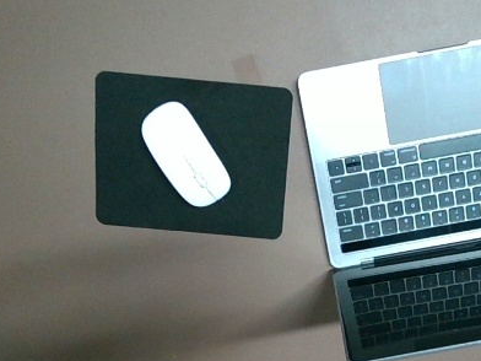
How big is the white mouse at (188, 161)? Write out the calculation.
True size: about 11.2 cm
Opposite edges: (155, 108), (213, 202)
Size in the image = sqrt((213 - 155)^2 + (202 - 108)^2) = 110 px
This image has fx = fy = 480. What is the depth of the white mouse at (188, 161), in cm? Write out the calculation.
Depth = focal length * true size / size in the image = 480 * 11.2 / 110 = 48.9 cm
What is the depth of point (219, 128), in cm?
50.3
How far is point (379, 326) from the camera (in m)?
0.393
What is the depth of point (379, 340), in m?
0.369
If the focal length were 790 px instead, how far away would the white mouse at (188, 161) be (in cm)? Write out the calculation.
Depth = focal length * true size / size in the image = 790 * 11.2 / 110 = 80.4 cm
